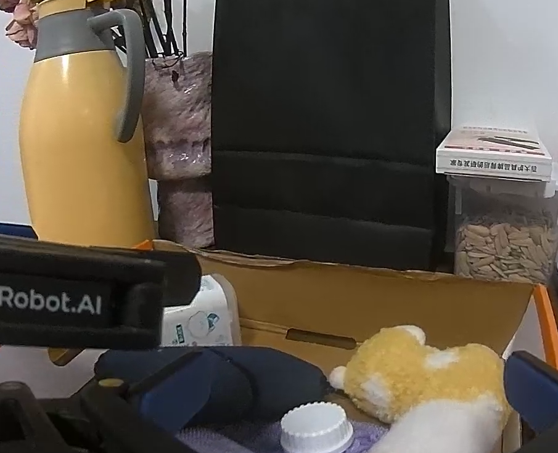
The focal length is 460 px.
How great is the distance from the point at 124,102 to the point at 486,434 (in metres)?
0.387

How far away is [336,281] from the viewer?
1.125 ft

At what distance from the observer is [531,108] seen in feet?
1.464

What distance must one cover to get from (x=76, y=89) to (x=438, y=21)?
0.342 metres

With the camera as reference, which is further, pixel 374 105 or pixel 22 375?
pixel 374 105

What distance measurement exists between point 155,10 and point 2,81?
1.799ft

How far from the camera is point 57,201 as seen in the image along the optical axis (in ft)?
1.373

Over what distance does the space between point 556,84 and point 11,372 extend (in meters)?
0.571

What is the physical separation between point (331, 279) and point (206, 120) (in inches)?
10.90

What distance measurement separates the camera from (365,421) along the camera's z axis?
25.5 cm

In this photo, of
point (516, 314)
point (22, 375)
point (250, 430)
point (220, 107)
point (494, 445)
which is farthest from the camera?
point (220, 107)

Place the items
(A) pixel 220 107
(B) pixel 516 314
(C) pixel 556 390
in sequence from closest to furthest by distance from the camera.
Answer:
(C) pixel 556 390
(B) pixel 516 314
(A) pixel 220 107

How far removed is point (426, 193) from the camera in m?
0.412

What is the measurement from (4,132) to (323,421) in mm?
1005

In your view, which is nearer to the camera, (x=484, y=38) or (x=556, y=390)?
(x=556, y=390)

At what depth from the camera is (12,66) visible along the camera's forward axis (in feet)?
2.768

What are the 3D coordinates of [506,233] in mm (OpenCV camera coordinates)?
(207, 6, 385)

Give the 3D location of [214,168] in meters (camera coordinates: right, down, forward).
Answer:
(-0.076, -0.067, 0.528)

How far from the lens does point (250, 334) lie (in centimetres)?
38.2

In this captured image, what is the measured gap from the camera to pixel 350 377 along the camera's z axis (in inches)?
10.50

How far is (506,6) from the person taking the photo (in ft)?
1.390

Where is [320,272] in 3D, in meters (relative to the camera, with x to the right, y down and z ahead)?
(0.031, 0.034, 0.346)

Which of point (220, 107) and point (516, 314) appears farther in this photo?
point (220, 107)
